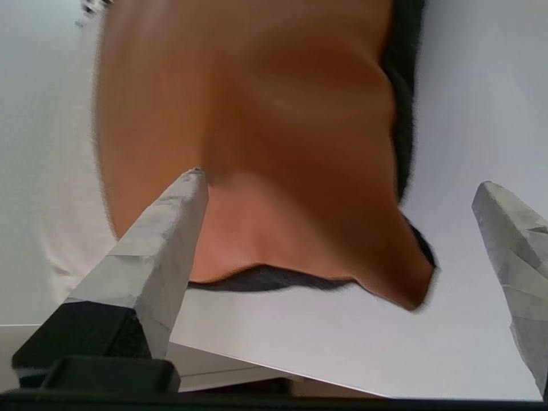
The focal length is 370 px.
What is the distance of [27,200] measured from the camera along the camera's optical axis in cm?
49.1

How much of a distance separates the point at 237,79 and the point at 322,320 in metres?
0.15

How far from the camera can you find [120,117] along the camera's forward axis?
0.23 metres

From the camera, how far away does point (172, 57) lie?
18.2 cm

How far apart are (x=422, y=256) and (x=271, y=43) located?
0.09 meters

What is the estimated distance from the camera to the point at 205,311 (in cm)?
33.2

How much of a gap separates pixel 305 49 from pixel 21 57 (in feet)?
1.69

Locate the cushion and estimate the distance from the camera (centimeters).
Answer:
(283, 143), 13.3 centimeters

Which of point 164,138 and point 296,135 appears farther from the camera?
point 164,138

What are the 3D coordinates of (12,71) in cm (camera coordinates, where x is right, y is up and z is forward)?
(-32.7, 16.9, 49.5)

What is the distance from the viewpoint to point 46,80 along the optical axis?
51.9cm

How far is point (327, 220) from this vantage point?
0.12 m

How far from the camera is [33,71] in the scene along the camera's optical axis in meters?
0.51

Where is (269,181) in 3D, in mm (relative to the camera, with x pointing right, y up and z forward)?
(-1, 9, 135)

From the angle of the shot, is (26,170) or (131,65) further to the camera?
(26,170)

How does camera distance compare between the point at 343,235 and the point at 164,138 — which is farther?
the point at 164,138

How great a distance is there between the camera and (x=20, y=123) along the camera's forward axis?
0.49 metres

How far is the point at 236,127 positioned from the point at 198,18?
0.06 metres
